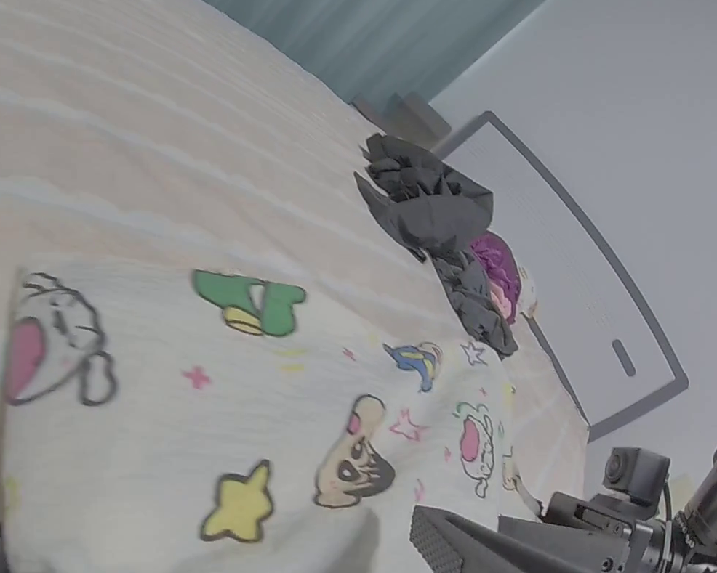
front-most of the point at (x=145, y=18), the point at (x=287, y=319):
the point at (x=287, y=319)
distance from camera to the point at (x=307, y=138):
0.516 metres
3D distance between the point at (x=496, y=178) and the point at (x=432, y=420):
1.826 metres
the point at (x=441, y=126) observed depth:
1.975 metres
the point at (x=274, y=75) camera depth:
0.690 metres
